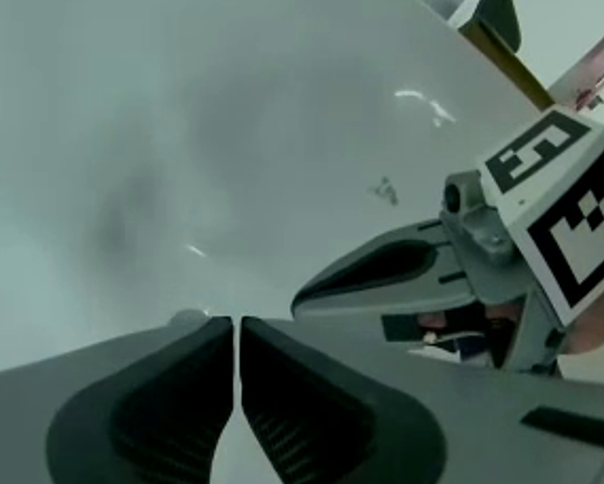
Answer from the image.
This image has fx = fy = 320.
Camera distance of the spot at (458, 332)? The depth is 179 millimetres.
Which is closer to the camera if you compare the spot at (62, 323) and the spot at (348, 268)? The spot at (348, 268) is nearer the lens.
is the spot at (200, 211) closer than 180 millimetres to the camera No.
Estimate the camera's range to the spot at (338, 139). The depth is 357 millimetres.
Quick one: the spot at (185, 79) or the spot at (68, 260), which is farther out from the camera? That would be the spot at (68, 260).
